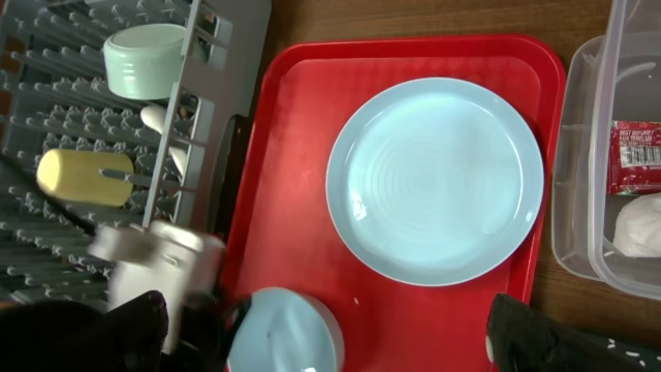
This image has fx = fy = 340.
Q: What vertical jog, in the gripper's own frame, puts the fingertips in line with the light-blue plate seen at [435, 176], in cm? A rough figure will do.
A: down by 5 cm
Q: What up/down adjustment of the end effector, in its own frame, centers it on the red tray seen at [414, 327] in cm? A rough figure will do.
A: down by 17 cm
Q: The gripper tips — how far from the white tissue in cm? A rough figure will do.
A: 24 cm
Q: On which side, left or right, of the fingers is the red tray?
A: right
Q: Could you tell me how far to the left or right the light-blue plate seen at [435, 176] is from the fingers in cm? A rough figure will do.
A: right by 10 cm
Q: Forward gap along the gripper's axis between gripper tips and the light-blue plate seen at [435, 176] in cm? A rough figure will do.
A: 21 cm
